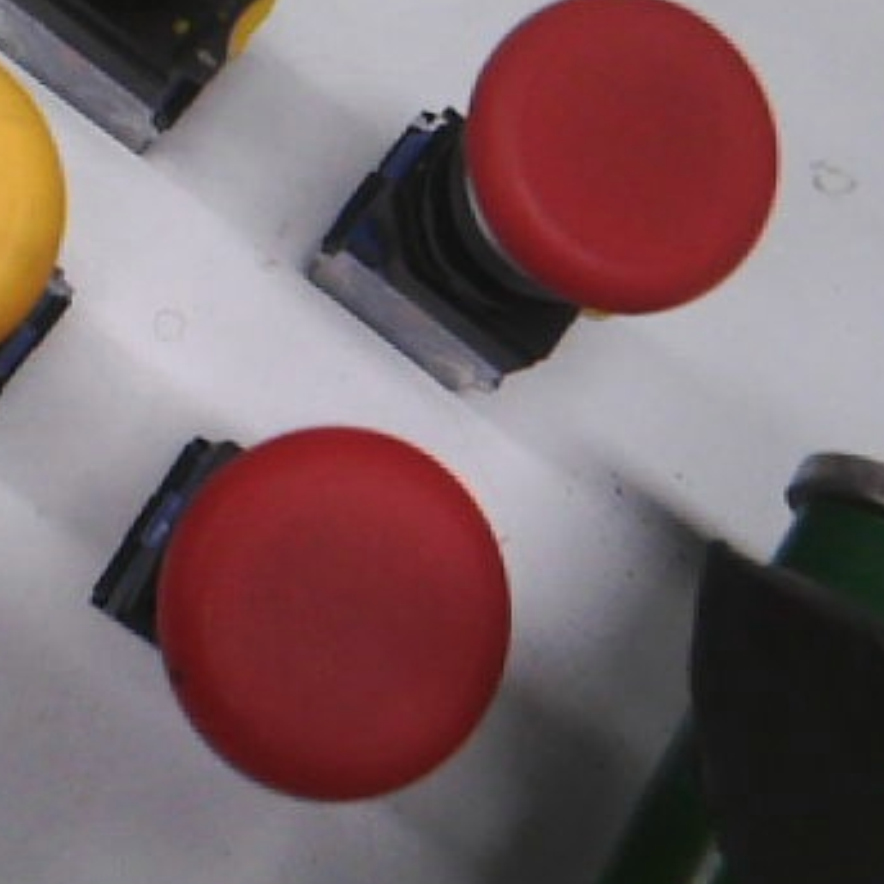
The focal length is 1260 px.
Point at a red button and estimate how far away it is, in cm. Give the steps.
Location: (332, 584)
Edges: (277, 441), (392, 787)
Apparent size = √((392 - 277)² + (787 - 441)²) = 365 px
Real size ≈ 3.8 cm
Depth = focal length · real size / apparent size = 1260 · 3.8 / 365 = 13.1 cm
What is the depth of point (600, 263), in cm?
14.5
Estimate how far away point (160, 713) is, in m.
0.201
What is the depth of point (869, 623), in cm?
9.2
